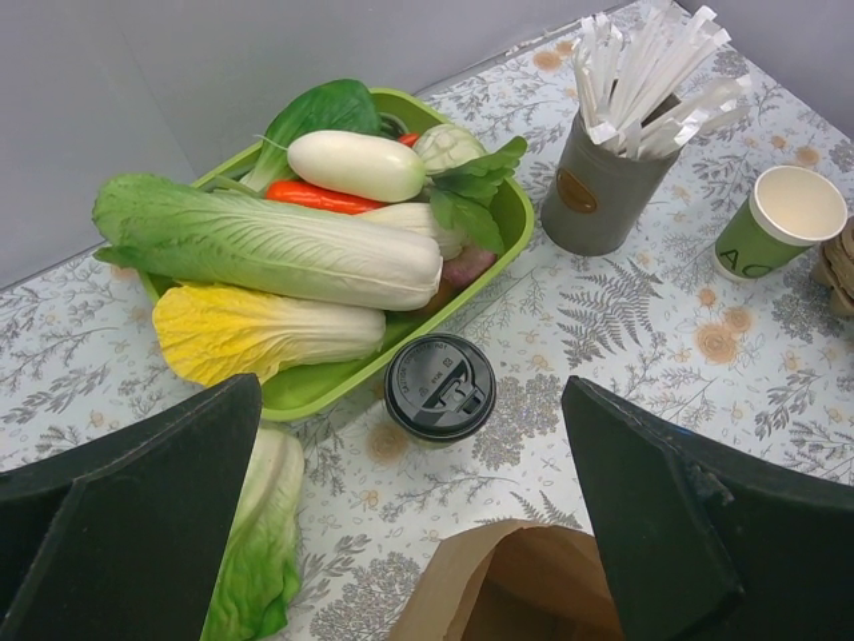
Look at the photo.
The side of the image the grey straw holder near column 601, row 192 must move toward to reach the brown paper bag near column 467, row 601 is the left.
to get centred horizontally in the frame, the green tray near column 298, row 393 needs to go right.
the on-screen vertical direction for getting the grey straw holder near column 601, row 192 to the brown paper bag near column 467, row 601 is down
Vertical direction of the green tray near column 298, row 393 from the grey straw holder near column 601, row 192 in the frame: down
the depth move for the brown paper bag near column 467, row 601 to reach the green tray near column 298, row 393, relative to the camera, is farther
